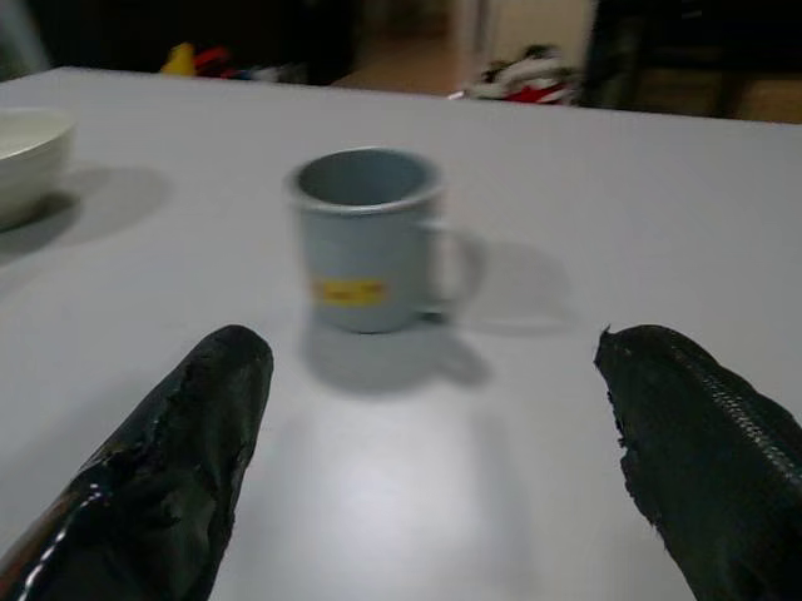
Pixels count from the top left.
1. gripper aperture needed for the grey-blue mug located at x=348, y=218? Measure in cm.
7.0
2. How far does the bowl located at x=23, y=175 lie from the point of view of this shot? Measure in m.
0.364
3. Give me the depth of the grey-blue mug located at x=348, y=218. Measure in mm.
234
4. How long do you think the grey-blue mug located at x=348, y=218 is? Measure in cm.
10.5
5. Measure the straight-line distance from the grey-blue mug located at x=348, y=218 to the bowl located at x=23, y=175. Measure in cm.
28.7
